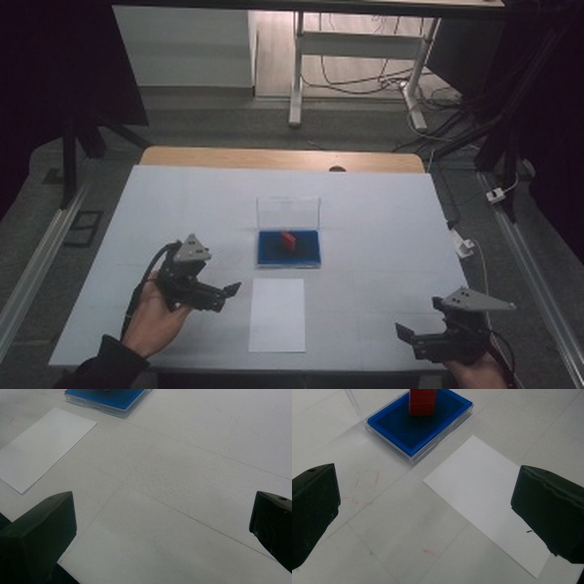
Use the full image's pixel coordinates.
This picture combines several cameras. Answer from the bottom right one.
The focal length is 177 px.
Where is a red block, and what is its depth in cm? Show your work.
Pixel: (423, 401)
Edge pixels: (409, 402), (435, 402)
Span in pixels = 435 - 409 = 26 px
Real span ~ 3.3 cm
Distance from the camera = focal length * real span / span in pixels = 177 * 3.3 / 26 = 22.5 cm
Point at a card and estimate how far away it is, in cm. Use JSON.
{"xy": [489, 498], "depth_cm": 20.3}
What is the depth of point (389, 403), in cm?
27.3
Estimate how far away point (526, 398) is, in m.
0.29
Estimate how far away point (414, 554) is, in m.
0.17
